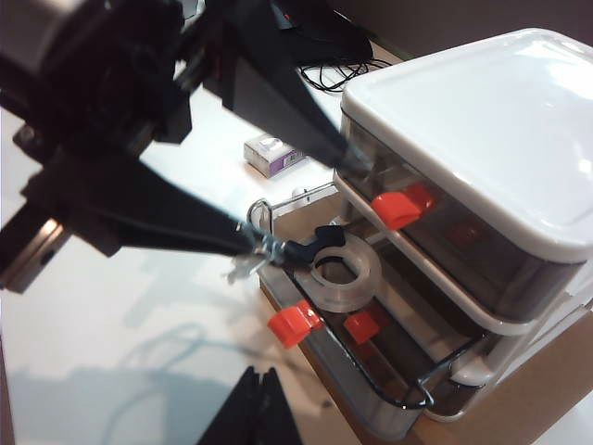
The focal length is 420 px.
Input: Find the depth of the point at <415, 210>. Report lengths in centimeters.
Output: 17.7 centimeters.
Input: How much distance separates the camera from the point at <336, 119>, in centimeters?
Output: 64.7 centimeters.
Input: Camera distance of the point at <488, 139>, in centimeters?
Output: 17.4 centimeters.
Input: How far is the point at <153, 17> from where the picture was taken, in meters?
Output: 0.158 meters.
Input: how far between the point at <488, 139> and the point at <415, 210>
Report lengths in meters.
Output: 0.041 meters.
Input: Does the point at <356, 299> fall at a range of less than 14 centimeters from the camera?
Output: No.
